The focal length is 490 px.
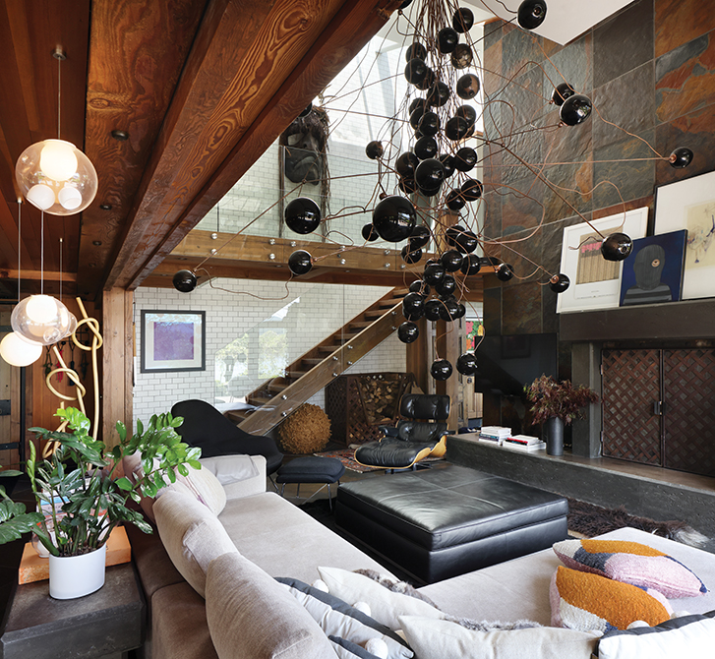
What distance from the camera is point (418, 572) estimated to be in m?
2.79

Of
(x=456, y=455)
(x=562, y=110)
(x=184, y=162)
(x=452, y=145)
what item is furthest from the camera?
(x=456, y=455)

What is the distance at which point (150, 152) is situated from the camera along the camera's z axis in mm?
2000

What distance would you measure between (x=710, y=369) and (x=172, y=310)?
5616 millimetres

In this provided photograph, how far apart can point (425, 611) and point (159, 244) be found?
101 inches

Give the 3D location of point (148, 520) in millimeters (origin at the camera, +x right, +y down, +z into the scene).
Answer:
(-1001, 914, 2350)

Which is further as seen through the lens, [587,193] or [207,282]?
[207,282]

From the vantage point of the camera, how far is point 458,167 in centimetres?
254

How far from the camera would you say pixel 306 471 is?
4.15 meters

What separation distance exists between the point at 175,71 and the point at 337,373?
541cm

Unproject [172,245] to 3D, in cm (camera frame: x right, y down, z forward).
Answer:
(-115, -52, 305)

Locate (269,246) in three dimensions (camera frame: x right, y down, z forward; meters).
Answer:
(-0.96, -0.91, 5.40)

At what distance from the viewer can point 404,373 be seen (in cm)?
839

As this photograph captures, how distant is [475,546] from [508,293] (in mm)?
3716

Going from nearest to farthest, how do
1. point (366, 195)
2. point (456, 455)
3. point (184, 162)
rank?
point (184, 162) < point (456, 455) < point (366, 195)

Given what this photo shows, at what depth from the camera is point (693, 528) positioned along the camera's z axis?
3.51 meters

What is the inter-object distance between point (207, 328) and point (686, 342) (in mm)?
5018

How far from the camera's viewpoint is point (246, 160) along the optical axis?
1879mm

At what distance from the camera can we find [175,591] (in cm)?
162

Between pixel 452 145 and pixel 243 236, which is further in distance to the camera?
pixel 243 236

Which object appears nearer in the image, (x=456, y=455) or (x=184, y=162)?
(x=184, y=162)

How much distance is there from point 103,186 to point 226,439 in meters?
3.35

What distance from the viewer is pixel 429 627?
119cm
